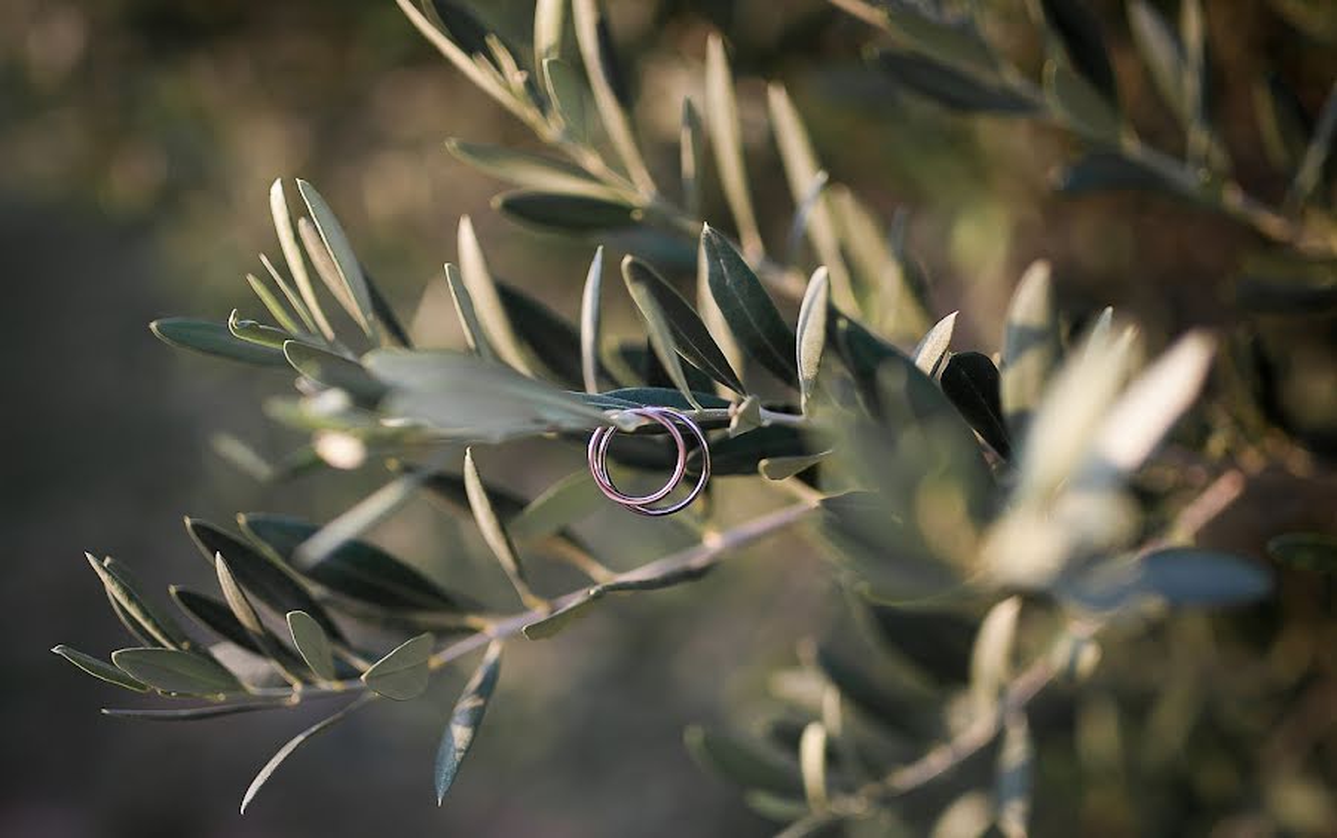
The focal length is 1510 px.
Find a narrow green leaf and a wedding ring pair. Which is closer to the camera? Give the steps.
Narrow green leaf: pixel (476, 397), depth ≈ 23.8 cm
Wedding ring pair: pixel (679, 467), depth ≈ 29.3 cm
Compare the depths: 23.8 < 29.3
Answer: narrow green leaf
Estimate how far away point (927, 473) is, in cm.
24.1
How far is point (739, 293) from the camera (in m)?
0.300
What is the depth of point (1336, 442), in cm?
41.9
